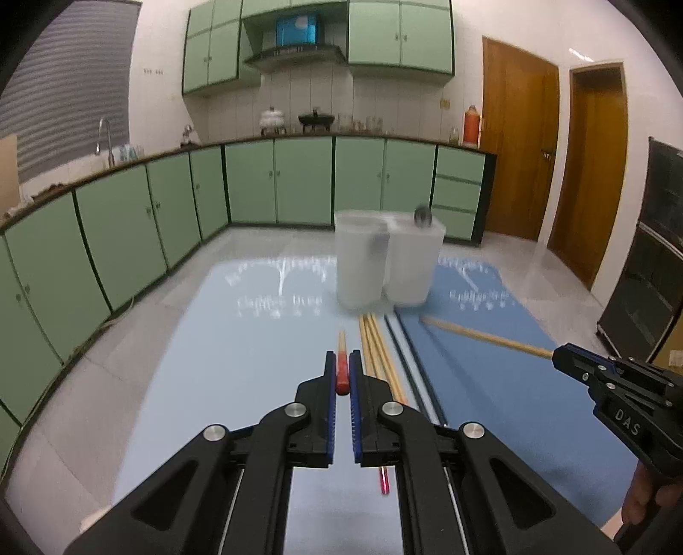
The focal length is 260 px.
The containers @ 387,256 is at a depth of 35.4 centimetres.
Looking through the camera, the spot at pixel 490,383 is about 25.8 centimetres away.
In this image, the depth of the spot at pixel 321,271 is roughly 47.0 centimetres.
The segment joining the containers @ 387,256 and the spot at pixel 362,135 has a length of 163.9 centimetres.
